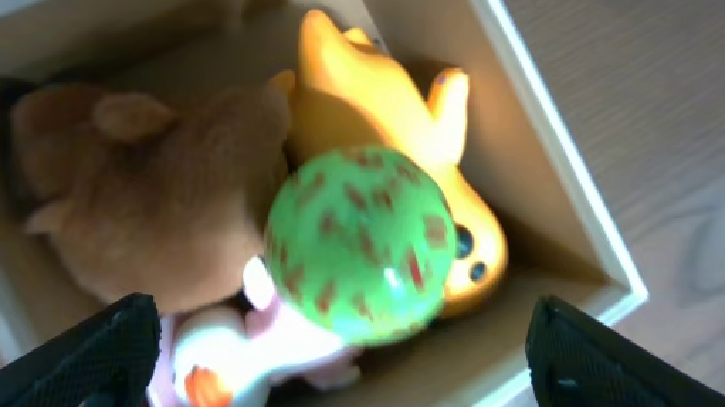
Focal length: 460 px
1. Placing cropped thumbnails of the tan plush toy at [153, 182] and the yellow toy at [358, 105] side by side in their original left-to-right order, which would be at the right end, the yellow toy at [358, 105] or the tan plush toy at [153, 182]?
The yellow toy
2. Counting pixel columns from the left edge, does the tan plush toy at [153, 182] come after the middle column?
No
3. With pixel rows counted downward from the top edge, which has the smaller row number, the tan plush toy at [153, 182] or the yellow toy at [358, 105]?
The yellow toy
